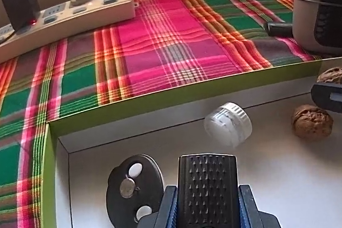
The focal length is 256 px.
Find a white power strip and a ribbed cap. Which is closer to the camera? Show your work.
White power strip: pixel (54, 24), depth ~ 25.3 cm
Ribbed cap: pixel (227, 123), depth ~ 14.9 cm
Compare the depths: 14.9 < 25.3
Closer: ribbed cap
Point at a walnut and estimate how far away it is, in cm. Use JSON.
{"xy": [312, 122], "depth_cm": 15.6}
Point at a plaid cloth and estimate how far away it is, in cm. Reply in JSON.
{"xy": [165, 33], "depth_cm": 26.4}
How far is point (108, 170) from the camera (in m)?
0.155
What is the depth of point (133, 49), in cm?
24.7
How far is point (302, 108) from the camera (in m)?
0.164
